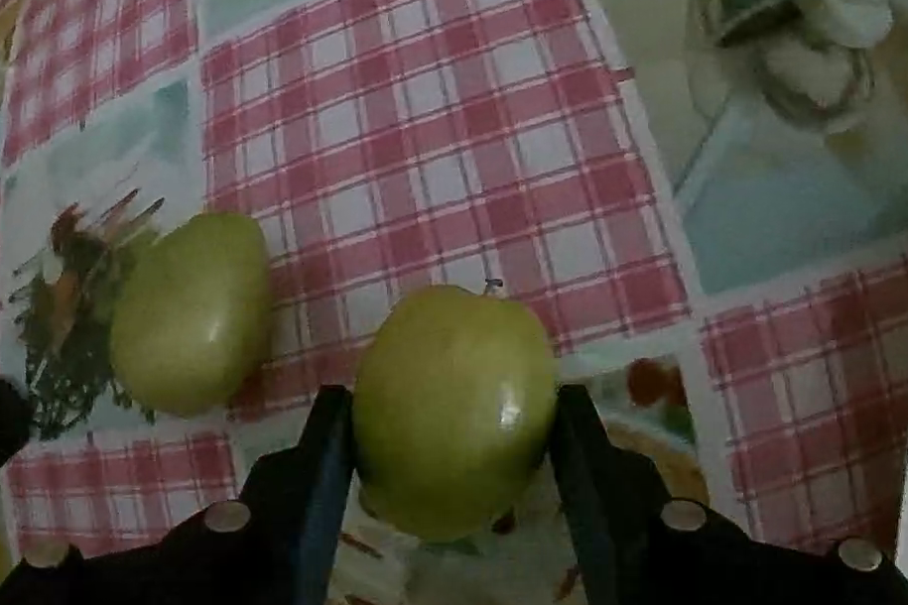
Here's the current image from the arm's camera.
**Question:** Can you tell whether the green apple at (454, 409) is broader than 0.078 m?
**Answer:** no

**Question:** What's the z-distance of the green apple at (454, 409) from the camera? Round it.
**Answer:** 10 cm from the camera.

